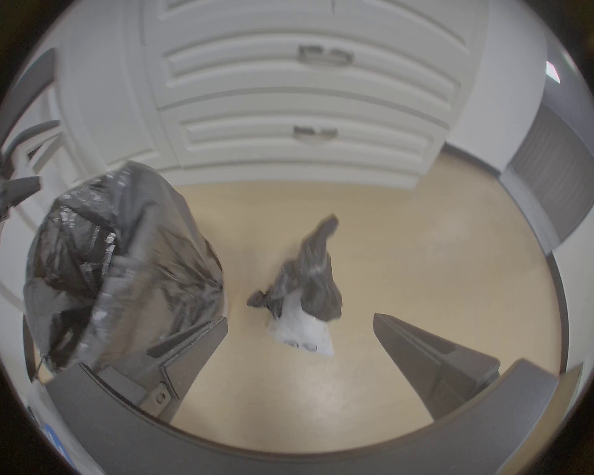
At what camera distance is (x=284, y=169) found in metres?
0.45

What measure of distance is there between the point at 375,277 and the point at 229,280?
1.019 ft

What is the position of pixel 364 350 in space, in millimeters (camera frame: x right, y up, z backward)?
(124, -206, -242)

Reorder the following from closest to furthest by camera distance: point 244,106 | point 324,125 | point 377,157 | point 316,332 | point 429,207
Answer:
point 316,332 → point 244,106 → point 324,125 → point 377,157 → point 429,207

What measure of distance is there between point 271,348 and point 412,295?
0.32m

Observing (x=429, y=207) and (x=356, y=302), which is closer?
(x=356, y=302)

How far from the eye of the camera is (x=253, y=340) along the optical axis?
0.817 feet

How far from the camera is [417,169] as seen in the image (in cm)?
42.4

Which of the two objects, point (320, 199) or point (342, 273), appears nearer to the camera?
point (342, 273)

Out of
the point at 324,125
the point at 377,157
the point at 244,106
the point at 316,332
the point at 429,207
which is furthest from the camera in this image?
the point at 429,207

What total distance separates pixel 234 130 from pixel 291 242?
0.31 metres

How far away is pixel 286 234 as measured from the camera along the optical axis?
378mm

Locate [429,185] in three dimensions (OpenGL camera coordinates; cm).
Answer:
(57.7, 22.8, -55.7)

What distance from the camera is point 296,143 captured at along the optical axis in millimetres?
379

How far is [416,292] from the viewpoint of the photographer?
304mm

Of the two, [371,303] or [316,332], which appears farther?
[371,303]

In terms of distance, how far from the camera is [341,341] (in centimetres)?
25.3

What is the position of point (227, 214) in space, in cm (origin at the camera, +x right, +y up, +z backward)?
(-18.5, 6.2, -40.6)

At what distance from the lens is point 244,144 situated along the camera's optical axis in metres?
0.37

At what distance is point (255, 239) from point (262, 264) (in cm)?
6.8

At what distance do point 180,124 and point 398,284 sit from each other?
65.5 cm

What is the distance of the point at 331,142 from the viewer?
375 millimetres

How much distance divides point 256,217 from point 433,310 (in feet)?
1.60
